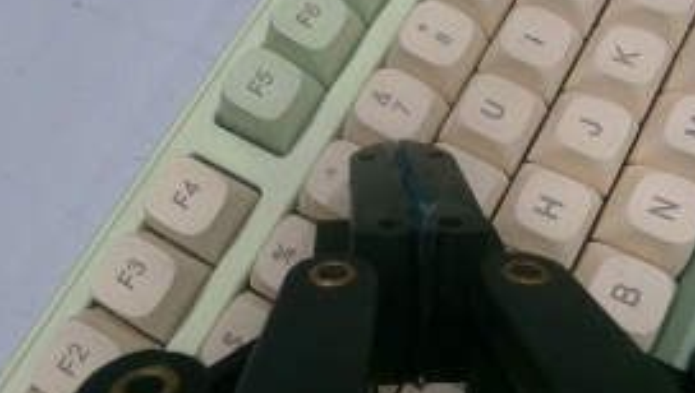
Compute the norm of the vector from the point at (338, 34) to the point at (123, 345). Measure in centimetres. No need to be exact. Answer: Taking depth into account, the point at (338, 34) and the point at (123, 345) are 8 cm apart.
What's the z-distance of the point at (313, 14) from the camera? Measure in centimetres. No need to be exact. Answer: Along the camera's viewing axis, the point at (313, 14) is 12 cm out.
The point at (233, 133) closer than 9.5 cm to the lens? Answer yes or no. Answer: No.
